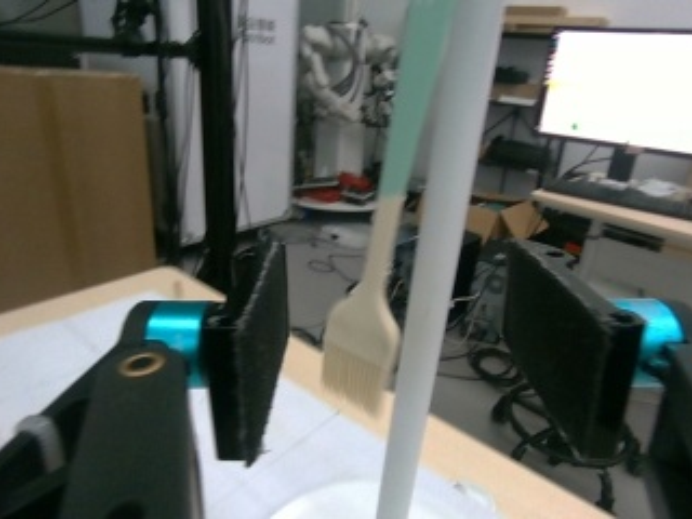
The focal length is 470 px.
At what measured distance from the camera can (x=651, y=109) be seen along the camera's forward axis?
149.2 centimetres

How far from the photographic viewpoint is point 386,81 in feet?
10.466

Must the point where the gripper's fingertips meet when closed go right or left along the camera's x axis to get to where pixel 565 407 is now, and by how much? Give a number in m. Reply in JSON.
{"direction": "right", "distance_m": 0.029}

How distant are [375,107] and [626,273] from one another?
1.966m

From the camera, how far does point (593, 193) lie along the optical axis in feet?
4.957

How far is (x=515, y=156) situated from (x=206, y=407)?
9.443 feet

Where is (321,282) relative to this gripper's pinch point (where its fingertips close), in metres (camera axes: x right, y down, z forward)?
(-0.129, 0.103, 2.166)

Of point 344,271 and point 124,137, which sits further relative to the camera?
point 344,271

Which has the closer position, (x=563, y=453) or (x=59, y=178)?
(x=563, y=453)

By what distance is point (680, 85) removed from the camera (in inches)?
56.15

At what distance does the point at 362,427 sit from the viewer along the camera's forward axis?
49.0cm

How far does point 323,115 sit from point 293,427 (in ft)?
9.093

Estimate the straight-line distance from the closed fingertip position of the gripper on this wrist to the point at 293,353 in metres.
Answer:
0.513

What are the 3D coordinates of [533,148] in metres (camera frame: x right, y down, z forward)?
(1.182, -0.704, 2.958)

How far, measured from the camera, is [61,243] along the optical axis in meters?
1.828

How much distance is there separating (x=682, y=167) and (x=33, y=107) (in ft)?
9.024

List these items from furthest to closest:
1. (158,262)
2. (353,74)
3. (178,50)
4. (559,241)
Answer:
(353,74)
(559,241)
(158,262)
(178,50)

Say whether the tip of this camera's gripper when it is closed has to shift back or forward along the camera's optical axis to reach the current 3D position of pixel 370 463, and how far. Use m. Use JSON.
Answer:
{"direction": "forward", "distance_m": 0.333}

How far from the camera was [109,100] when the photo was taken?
181.0cm

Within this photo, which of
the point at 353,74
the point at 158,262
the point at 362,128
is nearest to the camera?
the point at 158,262

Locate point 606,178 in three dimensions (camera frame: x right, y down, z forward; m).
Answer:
(0.945, -0.294, 1.693)

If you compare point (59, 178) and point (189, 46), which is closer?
point (189, 46)

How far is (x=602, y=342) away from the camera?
70 millimetres

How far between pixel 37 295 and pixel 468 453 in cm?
188.4

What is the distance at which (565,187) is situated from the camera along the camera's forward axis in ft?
5.149

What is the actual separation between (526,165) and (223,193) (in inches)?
83.59

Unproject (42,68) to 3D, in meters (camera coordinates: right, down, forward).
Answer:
(-1.175, -0.741, 1.807)
